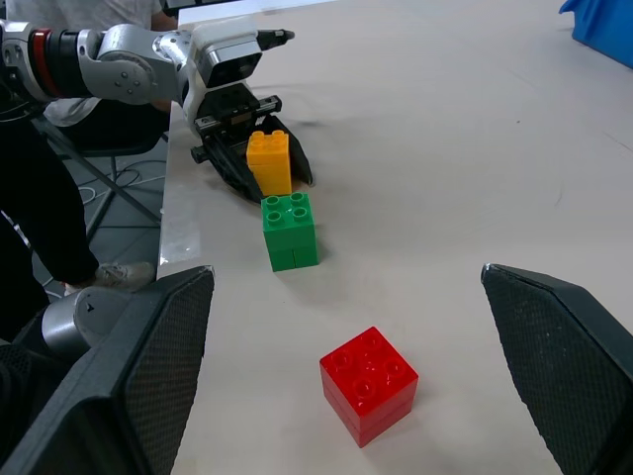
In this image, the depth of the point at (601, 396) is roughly 62 millimeters.
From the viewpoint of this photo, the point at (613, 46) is 460 millimeters away.
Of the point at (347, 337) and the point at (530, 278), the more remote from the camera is the point at (347, 337).
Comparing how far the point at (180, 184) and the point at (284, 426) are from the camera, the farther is the point at (180, 184).
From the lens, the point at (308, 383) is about 197 millimeters away.
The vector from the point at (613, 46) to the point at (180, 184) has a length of 519 millimeters.
